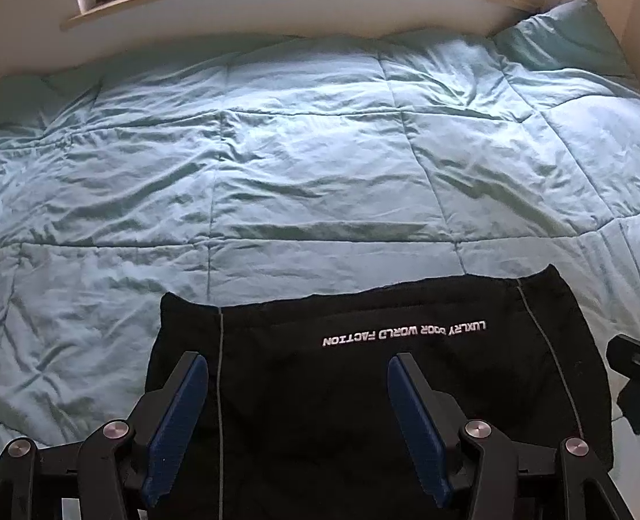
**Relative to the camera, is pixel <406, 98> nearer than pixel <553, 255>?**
no

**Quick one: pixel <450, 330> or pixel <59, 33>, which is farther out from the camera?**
pixel <59, 33>

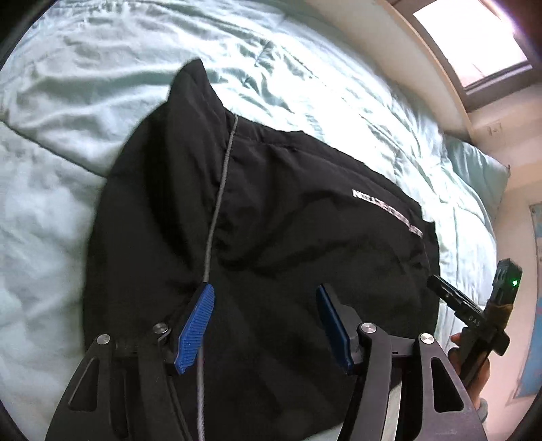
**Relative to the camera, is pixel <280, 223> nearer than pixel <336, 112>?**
yes

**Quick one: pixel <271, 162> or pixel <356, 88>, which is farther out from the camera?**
pixel <356, 88>

